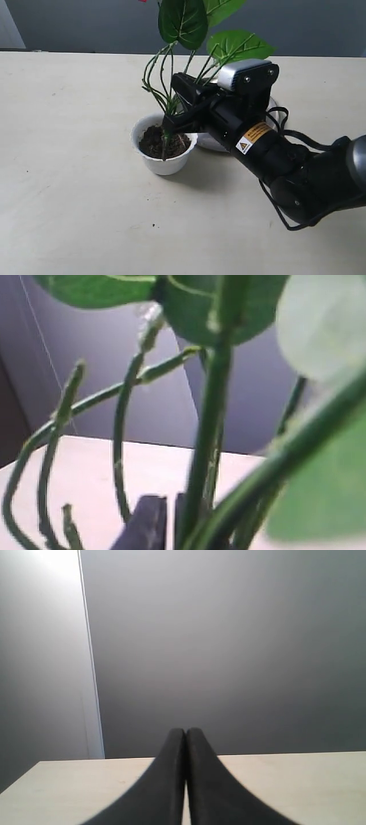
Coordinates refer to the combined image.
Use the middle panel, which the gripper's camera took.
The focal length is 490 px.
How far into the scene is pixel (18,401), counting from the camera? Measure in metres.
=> That's 2.167 metres.
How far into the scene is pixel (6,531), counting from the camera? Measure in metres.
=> That's 0.671 metres.
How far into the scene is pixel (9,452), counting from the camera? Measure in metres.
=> That's 2.136 metres.
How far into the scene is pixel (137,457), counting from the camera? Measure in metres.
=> That's 0.775 metres.
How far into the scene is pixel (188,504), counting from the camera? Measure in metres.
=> That's 0.107 metres.
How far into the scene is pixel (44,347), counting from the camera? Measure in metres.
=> That's 1.883 metres.
